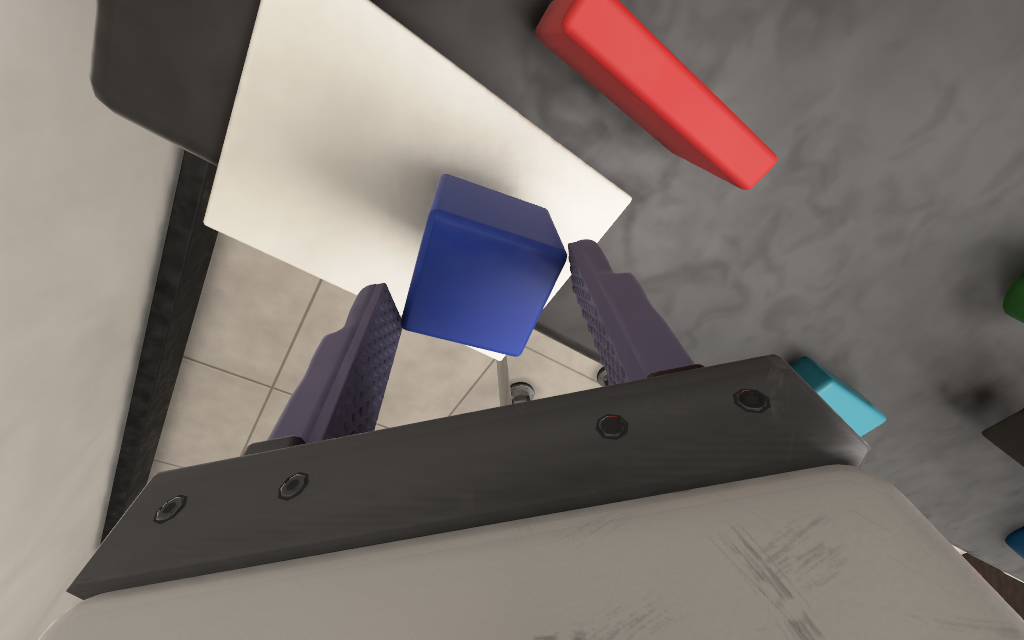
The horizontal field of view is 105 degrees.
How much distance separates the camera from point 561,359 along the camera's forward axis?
50.27 inches

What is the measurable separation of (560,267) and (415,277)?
5.1 cm

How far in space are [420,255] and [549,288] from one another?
47mm

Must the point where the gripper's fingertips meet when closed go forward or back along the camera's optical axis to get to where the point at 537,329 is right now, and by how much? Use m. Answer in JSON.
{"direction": "forward", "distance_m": 0.113}

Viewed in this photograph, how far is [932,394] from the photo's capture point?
0.33m

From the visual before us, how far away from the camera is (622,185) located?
8.31 inches

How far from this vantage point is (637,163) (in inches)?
8.08

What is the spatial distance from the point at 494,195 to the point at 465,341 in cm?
6.1

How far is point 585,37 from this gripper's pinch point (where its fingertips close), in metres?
0.09

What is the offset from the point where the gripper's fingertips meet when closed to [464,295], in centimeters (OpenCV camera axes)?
(-0.6, 0.5, -0.9)

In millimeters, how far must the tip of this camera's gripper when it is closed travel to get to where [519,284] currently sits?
17

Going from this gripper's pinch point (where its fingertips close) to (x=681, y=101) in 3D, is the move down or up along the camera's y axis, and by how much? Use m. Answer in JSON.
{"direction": "up", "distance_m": 0.057}

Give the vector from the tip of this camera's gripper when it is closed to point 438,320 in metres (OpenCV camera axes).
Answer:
(-0.016, 0.014, -0.003)

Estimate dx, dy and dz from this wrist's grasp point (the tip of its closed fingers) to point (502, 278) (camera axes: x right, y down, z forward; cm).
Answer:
(0.8, -0.1, -1.2)

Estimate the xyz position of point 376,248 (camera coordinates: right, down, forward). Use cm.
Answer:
(-7.3, -3.9, 21.3)

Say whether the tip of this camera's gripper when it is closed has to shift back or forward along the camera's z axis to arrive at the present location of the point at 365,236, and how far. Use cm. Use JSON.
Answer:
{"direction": "forward", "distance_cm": 5.7}

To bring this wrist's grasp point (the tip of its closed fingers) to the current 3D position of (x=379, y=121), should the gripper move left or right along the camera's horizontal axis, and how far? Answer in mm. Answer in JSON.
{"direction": "left", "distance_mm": 48}

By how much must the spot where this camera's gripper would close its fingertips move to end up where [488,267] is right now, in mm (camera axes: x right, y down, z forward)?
(3, -5, -14)

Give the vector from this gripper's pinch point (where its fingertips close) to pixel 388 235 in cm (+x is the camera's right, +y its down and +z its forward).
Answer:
(-5.4, -3.1, 5.8)

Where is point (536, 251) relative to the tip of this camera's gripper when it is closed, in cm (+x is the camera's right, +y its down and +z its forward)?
(2.0, -1.0, -1.6)
